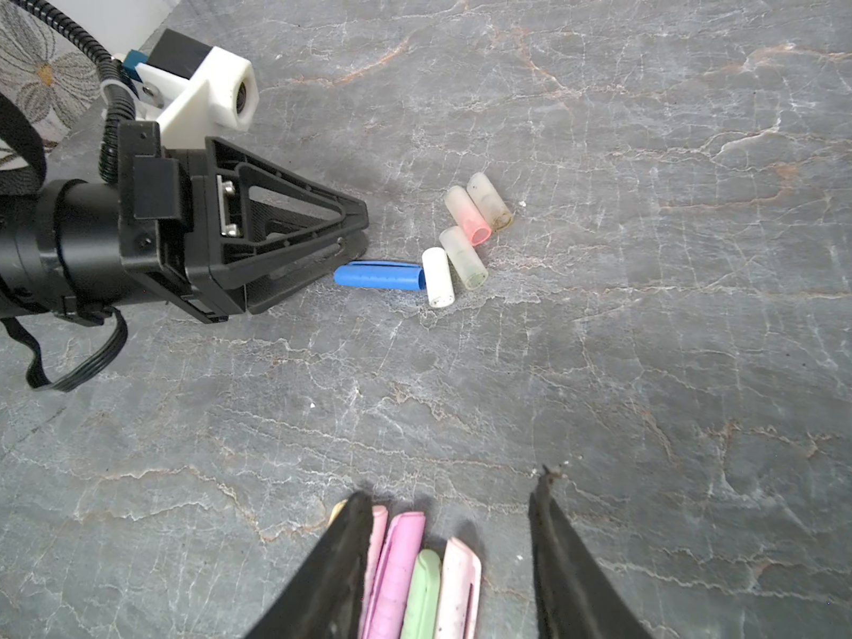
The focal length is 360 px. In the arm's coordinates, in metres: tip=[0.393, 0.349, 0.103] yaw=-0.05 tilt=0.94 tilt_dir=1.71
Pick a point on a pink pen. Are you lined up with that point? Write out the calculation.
Pink pen: at (391, 584)
Where the gripper would land if lowered vertically: (489, 509)
Gap right in the picture ≈ -0.044 m
Gap up in the picture ≈ -0.028 m
Picture right, in the arm's axes = (cos(yaw), sin(yaw)) = (cos(-0.05), sin(-0.05)) = (0.999, -0.050)
Picture up, in the arm's axes = (-sin(yaw), cos(yaw)) = (0.050, 0.999)
Move = gap right × picture right + gap up × picture up = -0.044 × (0.999, -0.050) + (-0.028) × (0.050, 0.999) = (-0.045, -0.026) m
New position = tip + move = (0.393, 0.349) + (-0.045, -0.026) = (0.348, 0.323) m
Distance to move = √((-0.045)² + (-0.026)²) = 0.052 m
Lined up (within 0.02 m)? 0.052 ≥ 0.02, so no
